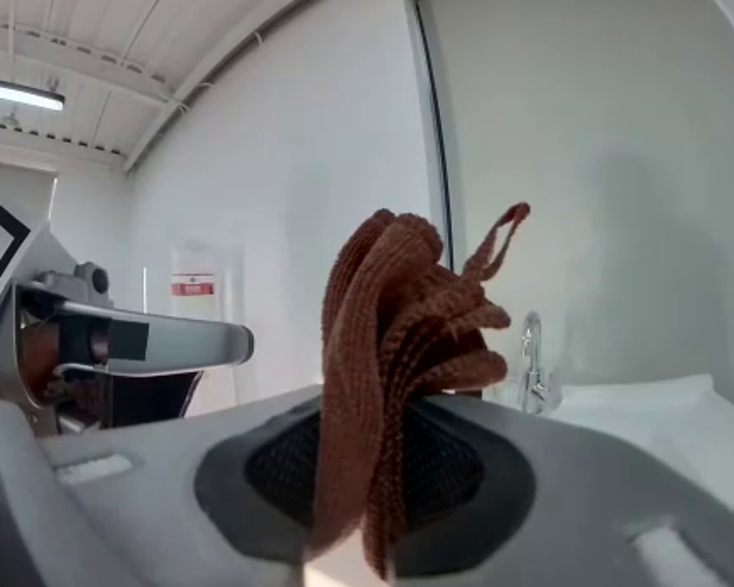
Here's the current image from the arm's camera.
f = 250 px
What depth would a depth sensor at the camera report for the surface at <166, 60> (centimeters)? 121.9 cm
What distance separates the surface at <408, 63> from the camera (centimeters)? 71.3 cm
Tell me how far into the scene the surface at <371, 146> sits, measured from the camera. [centimeters] 81.1 cm
What is the distance between the camera and the surface at <565, 376> (centimeters)? 68.3 cm
How far is the surface at <317, 357> from where the picture was taken (centimeters)? 96.0 cm
How far off is the surface at <141, 180> from whoever took this picture (centimeters)? 241.0 cm
Need depth of the surface at <521, 148> from the camera. [centimeters] 70.2 cm
Quick check: how far is the surface at <565, 376> from the surface at <317, 357> (centimeters)? 85.7 cm
